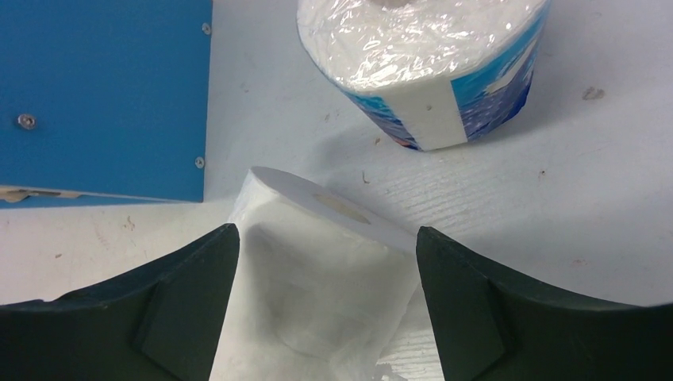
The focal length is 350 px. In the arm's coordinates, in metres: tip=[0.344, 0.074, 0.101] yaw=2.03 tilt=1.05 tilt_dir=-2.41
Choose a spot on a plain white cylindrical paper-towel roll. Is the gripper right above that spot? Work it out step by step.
Plain white cylindrical paper-towel roll: pixel (325, 282)
Spot straight below the gripper: (336, 232)
Gap right in the image: about -0.007 m
Gap up in the image: about -0.023 m
Image right, in the arm's axes = (cos(yaw), sin(yaw)) = (cos(2.03), sin(2.03)) = (-0.443, 0.896)
Image up, in the arm's axes = (-sin(yaw), cos(yaw)) = (-0.896, -0.443)
Move = gap right * image right + gap up * image up = -0.007 * (-0.443, 0.896) + (-0.023) * (-0.896, -0.443) = (0.024, 0.004) m
Target = tip + move = (0.344, 0.074) + (0.024, 0.004) = (0.368, 0.078) m
Distance to move = sqrt(0.024^2 + 0.004^2) = 0.024 m
Lined up (within 0.02 m)? 0.024 >= 0.02, so no
